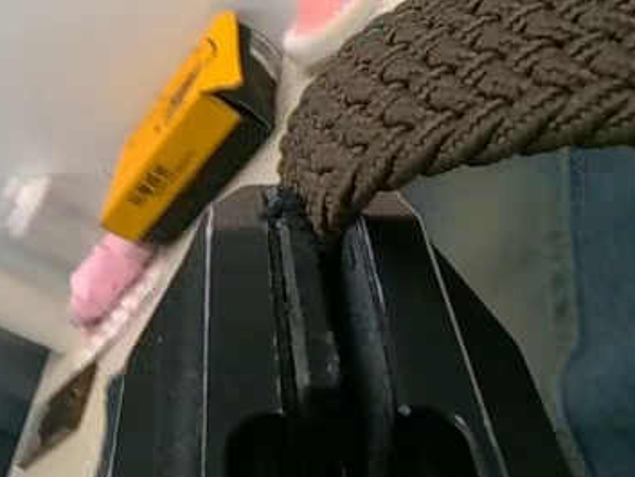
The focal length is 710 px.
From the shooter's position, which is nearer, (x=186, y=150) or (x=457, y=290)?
(x=457, y=290)

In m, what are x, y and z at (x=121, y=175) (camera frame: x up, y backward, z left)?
(0.063, -0.680, 0.193)

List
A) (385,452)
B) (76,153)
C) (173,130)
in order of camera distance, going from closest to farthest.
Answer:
(385,452), (173,130), (76,153)

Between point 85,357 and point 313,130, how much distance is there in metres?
0.78

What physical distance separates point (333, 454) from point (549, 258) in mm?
227

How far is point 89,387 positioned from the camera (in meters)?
0.81

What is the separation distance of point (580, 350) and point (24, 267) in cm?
74.7

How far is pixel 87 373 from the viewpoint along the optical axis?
804 millimetres

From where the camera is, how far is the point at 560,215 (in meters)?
0.28

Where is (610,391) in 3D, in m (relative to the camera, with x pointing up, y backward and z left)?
(-0.046, -0.221, -0.088)

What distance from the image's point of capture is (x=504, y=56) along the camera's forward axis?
0.244 feet

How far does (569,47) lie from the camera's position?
0.07m

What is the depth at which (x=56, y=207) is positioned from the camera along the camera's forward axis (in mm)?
800

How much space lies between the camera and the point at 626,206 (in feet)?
0.83

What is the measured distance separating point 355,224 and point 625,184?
21.1cm

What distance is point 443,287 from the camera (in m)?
0.07

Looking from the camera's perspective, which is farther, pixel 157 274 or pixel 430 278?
pixel 157 274

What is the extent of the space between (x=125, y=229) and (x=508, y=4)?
2.041ft

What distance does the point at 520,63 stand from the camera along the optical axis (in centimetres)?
7.3

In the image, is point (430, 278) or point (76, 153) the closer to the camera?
point (430, 278)

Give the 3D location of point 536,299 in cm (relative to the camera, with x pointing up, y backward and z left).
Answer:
(-2.2, -27.1, -8.2)

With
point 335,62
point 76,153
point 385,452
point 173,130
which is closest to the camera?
point 385,452
